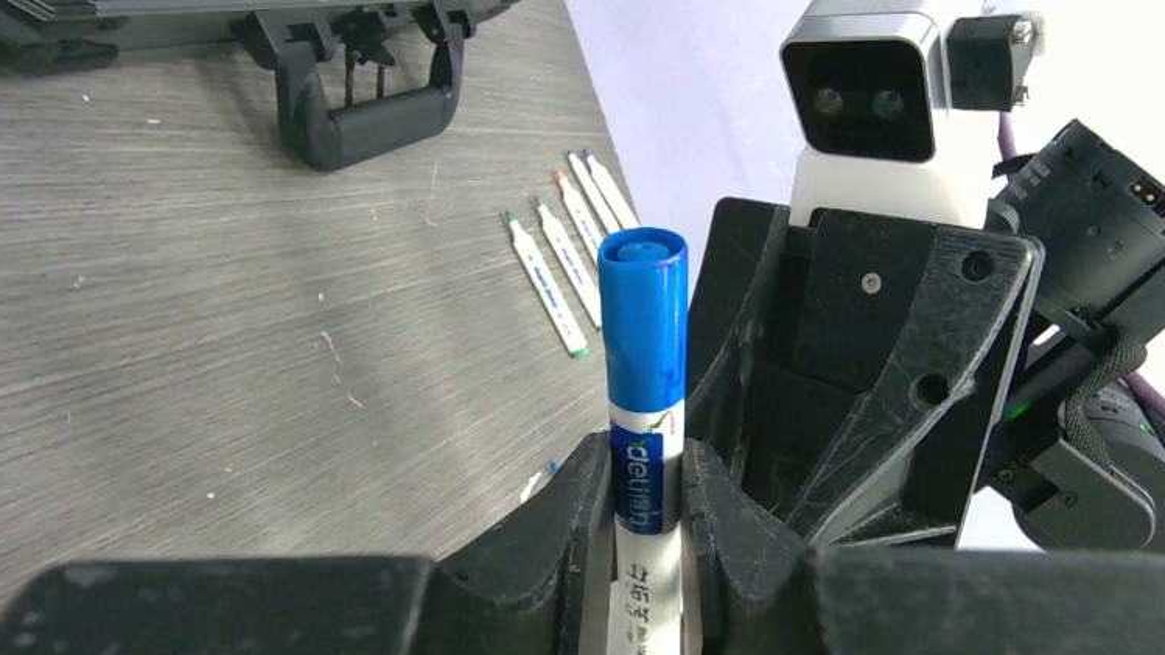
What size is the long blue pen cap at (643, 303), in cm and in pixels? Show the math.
Physical size ≈ 3.3 cm
Edge pixels: (643, 227), (643, 411)
Size in the image = 411 − 227 = 184 px
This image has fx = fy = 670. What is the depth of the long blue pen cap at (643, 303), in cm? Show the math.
Depth = focal length × physical size ÷ size in the image = 670 × 3.3 ÷ 184 = 12.0 cm
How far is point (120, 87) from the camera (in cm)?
25.5
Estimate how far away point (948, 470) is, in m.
0.18
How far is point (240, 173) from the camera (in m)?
0.29
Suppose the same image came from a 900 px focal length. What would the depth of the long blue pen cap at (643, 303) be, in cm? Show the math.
Depth = focal length × physical size ÷ size in the image = 900 × 3.3 ÷ 184 = 16.1 cm
